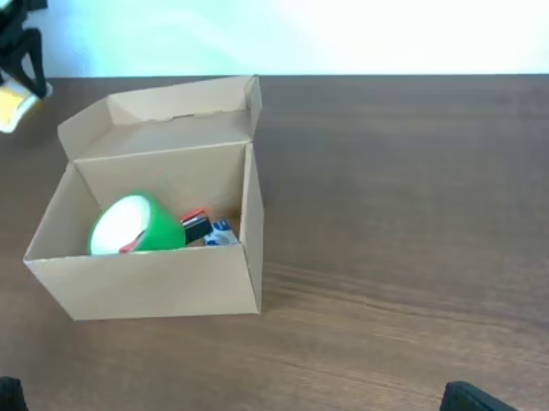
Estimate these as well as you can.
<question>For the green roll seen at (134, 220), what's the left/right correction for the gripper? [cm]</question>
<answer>9.7 centimeters to the left to line up with the green roll seen at (134, 220).</answer>
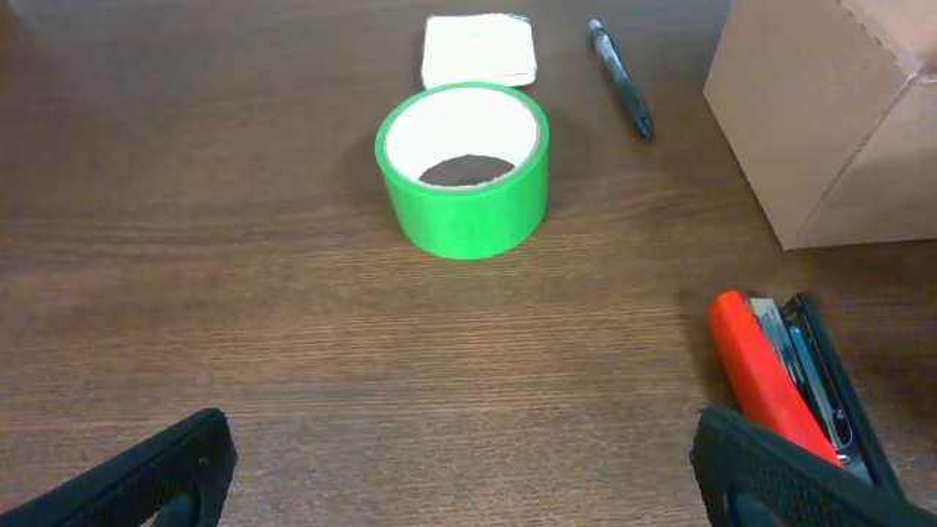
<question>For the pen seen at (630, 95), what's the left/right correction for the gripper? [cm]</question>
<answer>10.5 centimeters to the right to line up with the pen seen at (630, 95).</answer>
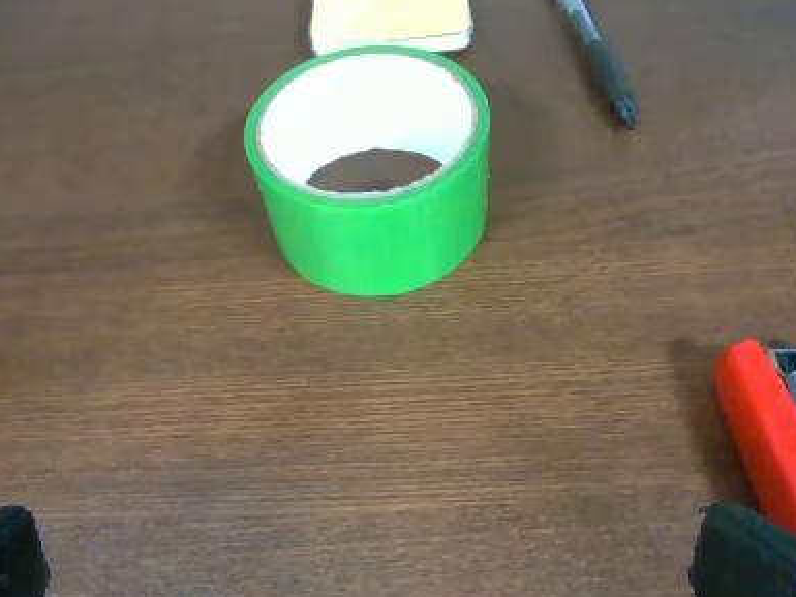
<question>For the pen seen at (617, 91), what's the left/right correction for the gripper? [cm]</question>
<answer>10.7 centimeters to the right to line up with the pen seen at (617, 91).</answer>
